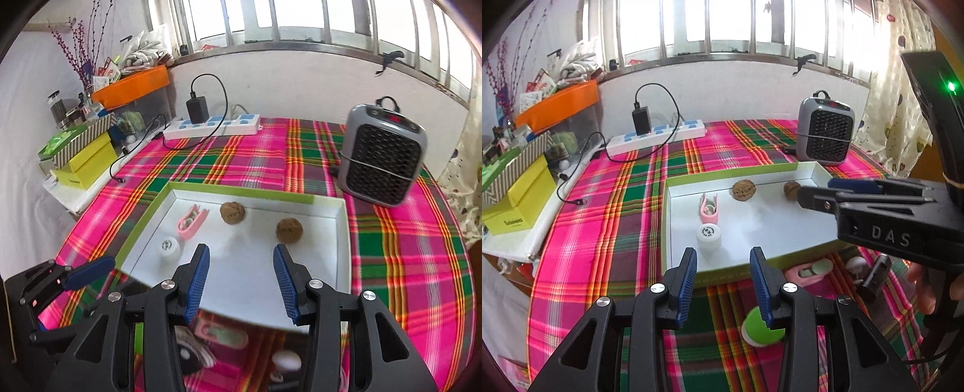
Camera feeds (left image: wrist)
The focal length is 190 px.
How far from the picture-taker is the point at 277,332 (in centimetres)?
13.8

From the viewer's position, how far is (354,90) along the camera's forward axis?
0.36 metres

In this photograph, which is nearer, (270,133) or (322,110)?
(270,133)

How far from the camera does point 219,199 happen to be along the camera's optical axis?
250 mm

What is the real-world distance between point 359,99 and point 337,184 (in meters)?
0.33

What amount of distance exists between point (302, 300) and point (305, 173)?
9.70 inches

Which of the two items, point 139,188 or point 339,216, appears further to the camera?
point 139,188

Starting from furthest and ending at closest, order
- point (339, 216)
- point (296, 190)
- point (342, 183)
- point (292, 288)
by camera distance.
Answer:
point (296, 190)
point (342, 183)
point (339, 216)
point (292, 288)

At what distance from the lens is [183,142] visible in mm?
431

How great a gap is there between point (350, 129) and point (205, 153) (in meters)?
0.28

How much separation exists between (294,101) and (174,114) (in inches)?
17.07

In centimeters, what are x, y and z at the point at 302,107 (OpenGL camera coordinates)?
(18.1, 26.8, -45.8)

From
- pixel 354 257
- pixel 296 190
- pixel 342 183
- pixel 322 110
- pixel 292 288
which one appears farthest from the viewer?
pixel 322 110

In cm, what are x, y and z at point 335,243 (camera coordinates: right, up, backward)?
(10.9, -4.7, -19.0)

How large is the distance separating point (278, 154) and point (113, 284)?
34.2 cm

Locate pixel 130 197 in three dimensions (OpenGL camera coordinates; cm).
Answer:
(-20.4, 1.0, -30.4)

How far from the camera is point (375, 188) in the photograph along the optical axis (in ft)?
0.64

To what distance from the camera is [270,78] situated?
1.410 ft

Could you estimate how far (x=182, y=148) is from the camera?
0.40 meters

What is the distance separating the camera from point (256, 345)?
132 mm

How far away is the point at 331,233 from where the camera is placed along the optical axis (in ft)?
0.66

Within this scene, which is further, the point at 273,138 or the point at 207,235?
the point at 273,138

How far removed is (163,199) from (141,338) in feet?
0.60
